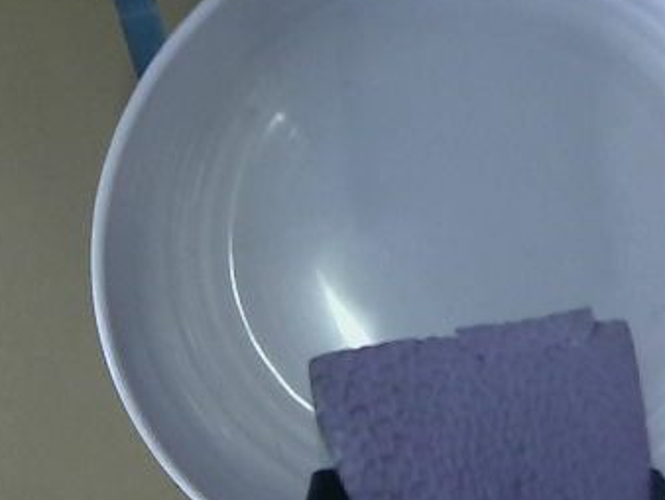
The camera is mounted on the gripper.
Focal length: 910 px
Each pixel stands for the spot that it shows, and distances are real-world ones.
the spot at x=565, y=420 → the spot at x=427, y=418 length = 0.02 m
which farther the spot at x=565, y=420 vs the spot at x=44, y=221 = the spot at x=44, y=221
range to the spot at x=353, y=430 = 0.14 m
more distant of the spot at x=183, y=89 / the spot at x=427, y=418 = the spot at x=183, y=89
the spot at x=443, y=455 depth value = 0.14 m
